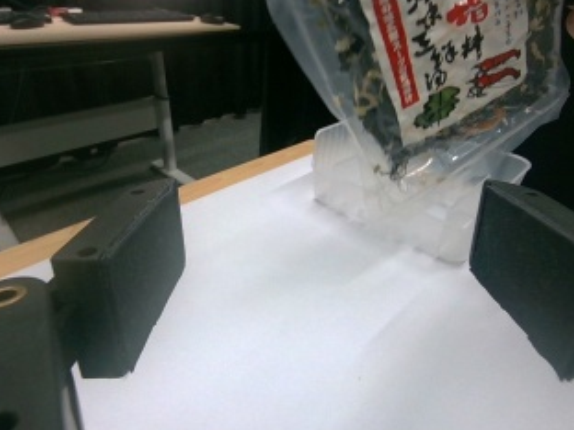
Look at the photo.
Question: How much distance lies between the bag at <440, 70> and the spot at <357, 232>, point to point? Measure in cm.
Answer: 25.9 centimetres.

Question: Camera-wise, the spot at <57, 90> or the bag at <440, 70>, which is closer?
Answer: The bag at <440, 70>.

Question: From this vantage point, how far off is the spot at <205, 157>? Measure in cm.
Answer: 214.4 centimetres.

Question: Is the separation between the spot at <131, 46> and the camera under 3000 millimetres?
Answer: Yes.

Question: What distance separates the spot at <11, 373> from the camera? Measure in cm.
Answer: 5.1 centimetres.

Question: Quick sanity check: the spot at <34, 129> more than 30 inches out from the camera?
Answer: Yes.

